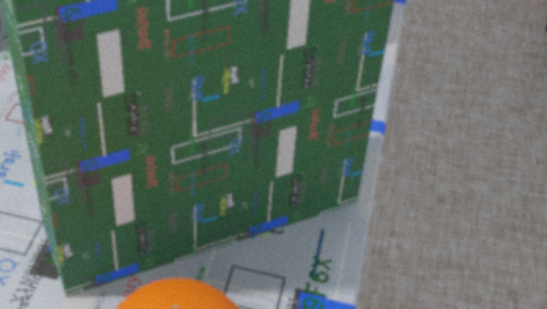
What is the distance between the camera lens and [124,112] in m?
0.41

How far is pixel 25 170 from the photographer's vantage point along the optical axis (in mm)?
562

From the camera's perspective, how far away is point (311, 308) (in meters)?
0.51

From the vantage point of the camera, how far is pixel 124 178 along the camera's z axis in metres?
0.45

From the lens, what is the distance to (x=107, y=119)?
16.27 inches

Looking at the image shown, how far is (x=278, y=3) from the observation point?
409mm
